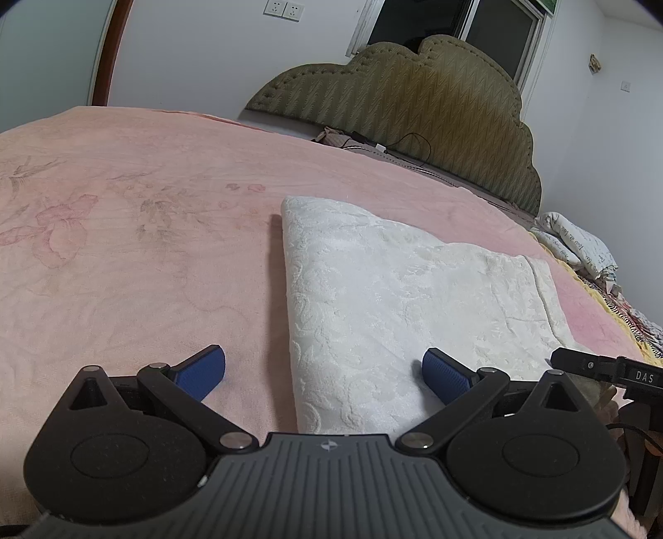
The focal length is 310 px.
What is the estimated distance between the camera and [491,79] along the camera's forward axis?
1.326 metres

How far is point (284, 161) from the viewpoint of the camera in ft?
1.582

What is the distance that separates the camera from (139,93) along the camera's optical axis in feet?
3.560

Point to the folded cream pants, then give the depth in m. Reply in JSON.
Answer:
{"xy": [398, 298], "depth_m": 0.184}

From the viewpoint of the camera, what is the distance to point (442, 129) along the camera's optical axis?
57.75 inches

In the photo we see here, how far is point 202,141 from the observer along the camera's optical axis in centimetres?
44.2

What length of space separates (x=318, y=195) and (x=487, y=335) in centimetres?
27.9

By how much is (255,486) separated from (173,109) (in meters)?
1.590

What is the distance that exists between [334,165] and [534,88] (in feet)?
6.115

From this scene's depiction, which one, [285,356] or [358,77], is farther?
[358,77]

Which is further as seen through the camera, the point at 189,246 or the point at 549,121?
the point at 549,121

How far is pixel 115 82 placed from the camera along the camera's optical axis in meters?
1.006

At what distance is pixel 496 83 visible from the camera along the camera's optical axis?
134.3 centimetres

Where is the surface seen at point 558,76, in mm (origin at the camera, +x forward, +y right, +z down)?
(1346, 1586, -1390)

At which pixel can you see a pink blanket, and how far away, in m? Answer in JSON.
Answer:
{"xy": [124, 257], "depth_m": 0.178}

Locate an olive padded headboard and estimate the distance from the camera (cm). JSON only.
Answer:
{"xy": [414, 108], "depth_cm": 138.0}

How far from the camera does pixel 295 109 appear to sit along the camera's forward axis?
1.296m

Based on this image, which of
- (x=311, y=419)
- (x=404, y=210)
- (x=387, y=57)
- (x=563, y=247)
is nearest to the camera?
(x=311, y=419)

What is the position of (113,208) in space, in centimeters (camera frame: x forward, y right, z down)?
(21.5, -18.3, -5.9)

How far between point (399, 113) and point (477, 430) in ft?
5.296
